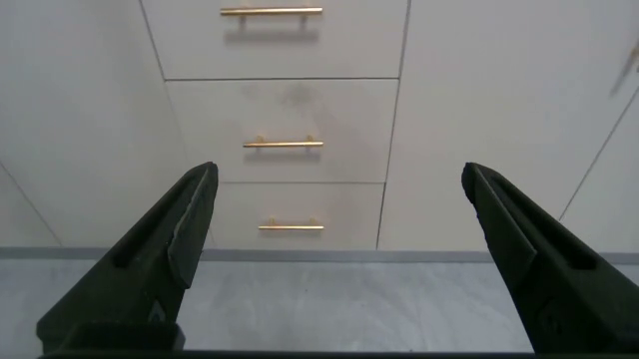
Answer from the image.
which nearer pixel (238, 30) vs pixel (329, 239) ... Pixel (238, 30)
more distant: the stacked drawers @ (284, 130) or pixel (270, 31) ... The stacked drawers @ (284, 130)
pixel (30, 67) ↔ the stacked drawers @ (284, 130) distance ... 43cm
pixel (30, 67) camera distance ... 54cm
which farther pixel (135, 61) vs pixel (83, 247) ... Pixel (83, 247)
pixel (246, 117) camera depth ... 58cm
